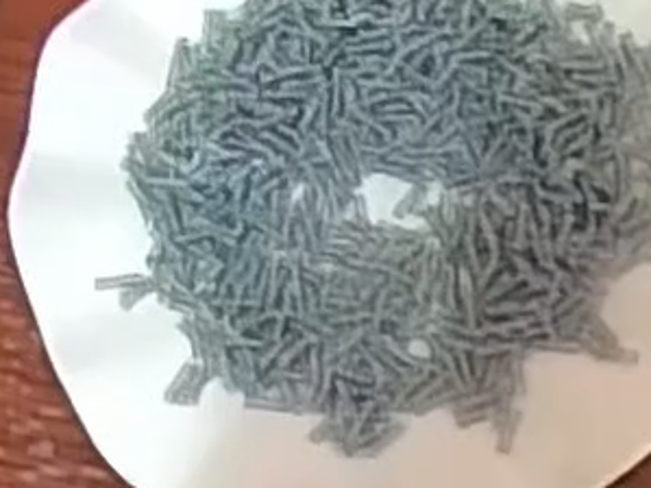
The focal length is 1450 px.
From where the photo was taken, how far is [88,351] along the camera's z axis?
1.198 ft

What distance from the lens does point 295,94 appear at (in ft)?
1.262

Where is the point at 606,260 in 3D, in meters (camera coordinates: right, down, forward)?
(0.072, 0.004, 0.366)

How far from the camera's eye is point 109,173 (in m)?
0.384

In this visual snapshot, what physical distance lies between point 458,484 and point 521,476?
1.5 centimetres

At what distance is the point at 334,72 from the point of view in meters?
0.386

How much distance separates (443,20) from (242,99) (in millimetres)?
58

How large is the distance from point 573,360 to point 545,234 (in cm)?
3.4

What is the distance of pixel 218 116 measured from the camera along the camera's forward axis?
38.2 cm

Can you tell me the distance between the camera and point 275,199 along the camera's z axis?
383mm

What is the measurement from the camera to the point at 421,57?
1.266ft

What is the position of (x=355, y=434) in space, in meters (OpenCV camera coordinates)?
(0.008, 0.047, 0.358)

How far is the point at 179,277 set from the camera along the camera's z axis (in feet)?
1.234

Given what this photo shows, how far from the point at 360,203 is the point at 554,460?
0.086 metres

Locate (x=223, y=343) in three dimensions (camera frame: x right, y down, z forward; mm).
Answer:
(-26, 25, 370)

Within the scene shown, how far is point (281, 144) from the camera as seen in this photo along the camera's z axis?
384 mm
